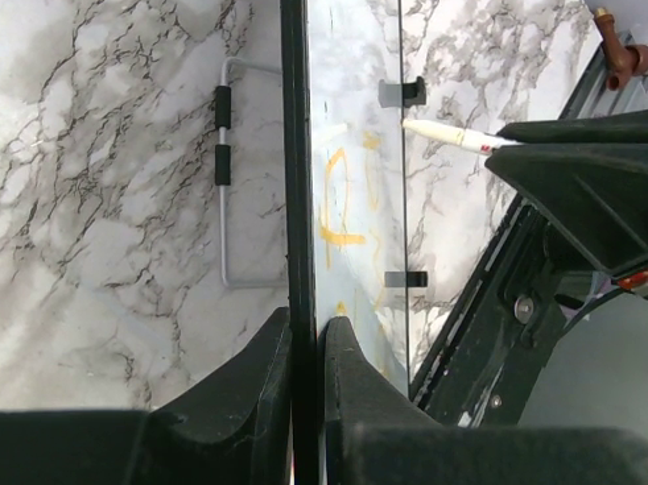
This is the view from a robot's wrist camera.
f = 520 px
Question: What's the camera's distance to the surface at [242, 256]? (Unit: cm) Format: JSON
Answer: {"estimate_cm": 35.3}

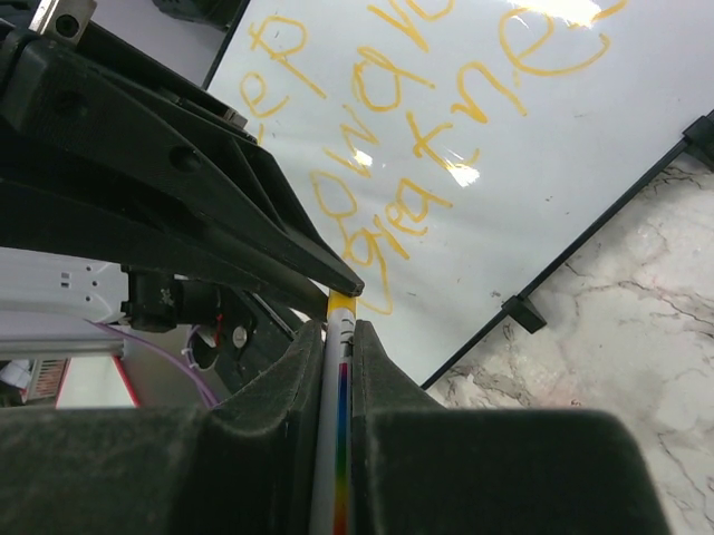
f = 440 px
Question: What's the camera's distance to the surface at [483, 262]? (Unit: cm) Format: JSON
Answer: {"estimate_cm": 31.8}

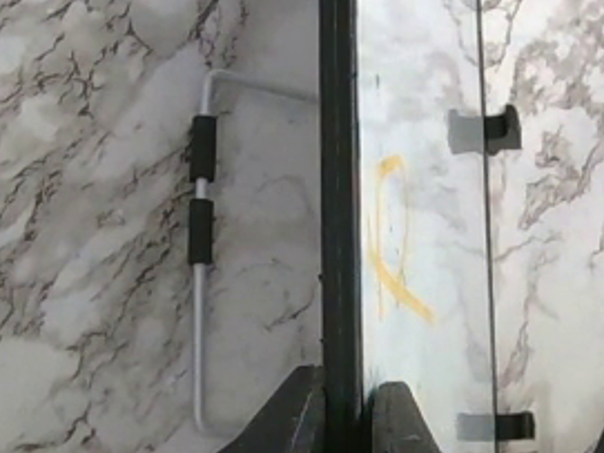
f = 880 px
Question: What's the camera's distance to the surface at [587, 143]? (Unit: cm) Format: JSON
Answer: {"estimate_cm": 51.4}

